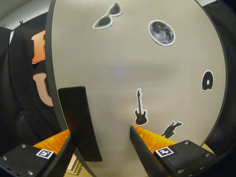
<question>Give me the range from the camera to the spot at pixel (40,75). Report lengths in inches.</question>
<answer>In this image, the depth of the spot at pixel (40,75) is roughly 25.9in.</answer>
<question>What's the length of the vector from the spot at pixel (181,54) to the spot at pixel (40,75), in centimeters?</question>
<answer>Going straight from the spot at pixel (181,54) to the spot at pixel (40,75) covers 87.4cm.</answer>
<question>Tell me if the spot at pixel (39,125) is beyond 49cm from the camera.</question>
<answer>Yes.</answer>
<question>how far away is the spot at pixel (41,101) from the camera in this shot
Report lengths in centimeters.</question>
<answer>From the viewpoint of this photo, the spot at pixel (41,101) is 69.5cm away.</answer>
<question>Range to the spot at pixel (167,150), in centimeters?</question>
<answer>Relative to the camera, the spot at pixel (167,150) sits at a depth of 7.3cm.</answer>
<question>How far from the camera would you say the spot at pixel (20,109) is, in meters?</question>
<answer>The spot at pixel (20,109) lies at roughly 0.633m from the camera.</answer>
